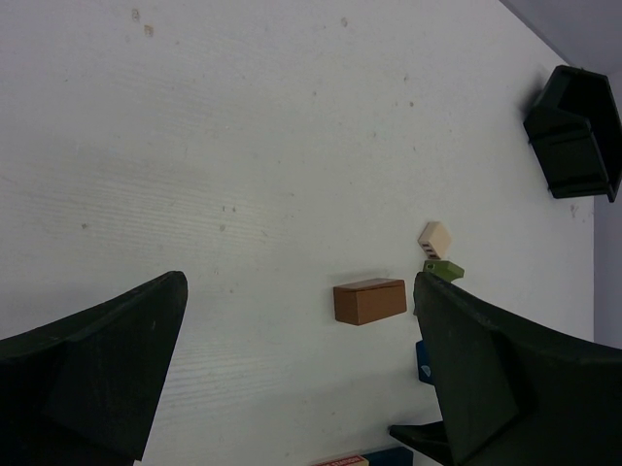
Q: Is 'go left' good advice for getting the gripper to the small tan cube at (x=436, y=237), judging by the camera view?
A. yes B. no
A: B. no
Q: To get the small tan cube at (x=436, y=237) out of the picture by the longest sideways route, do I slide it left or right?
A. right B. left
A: B. left
